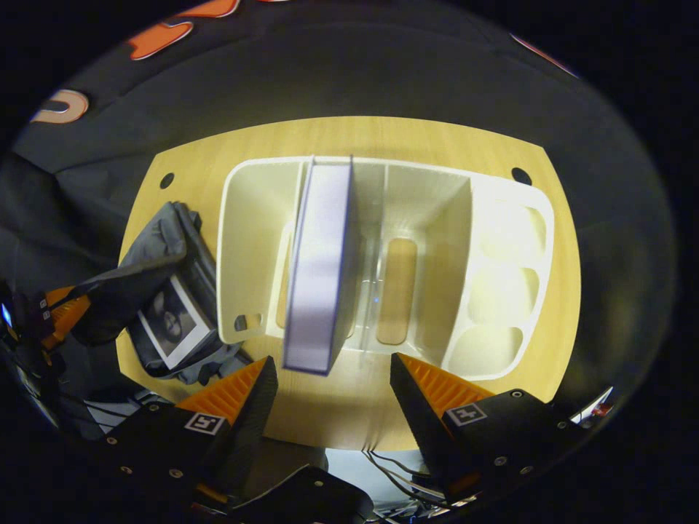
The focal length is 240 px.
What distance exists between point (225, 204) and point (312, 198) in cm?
13.2

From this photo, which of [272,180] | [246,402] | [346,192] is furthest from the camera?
[272,180]

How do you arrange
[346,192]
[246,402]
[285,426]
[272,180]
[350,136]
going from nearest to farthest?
[246,402]
[346,192]
[272,180]
[285,426]
[350,136]

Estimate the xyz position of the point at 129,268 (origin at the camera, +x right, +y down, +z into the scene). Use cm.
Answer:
(-29.0, 0.8, 20.5)

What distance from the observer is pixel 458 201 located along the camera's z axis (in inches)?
8.62

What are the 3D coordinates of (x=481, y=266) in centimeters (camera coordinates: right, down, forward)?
(12.3, 0.3, 19.2)

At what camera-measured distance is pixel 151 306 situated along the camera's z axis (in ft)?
1.109

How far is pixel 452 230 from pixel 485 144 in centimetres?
32.0

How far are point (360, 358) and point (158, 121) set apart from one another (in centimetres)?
68.5

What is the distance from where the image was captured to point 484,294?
19.0 centimetres

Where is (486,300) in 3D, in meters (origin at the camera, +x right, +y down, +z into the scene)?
(0.130, 0.040, 0.189)

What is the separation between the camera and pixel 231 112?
359mm

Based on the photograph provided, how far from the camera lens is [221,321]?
0.235 m

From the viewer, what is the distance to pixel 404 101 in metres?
0.322

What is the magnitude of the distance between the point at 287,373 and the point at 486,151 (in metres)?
0.597

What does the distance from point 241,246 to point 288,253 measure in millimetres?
116

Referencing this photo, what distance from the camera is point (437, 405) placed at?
80 mm

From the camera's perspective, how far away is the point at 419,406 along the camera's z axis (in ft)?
0.284

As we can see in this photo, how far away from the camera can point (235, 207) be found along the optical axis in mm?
236

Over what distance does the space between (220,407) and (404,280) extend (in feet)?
1.004

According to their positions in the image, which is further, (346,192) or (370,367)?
(370,367)

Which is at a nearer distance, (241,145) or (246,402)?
(246,402)
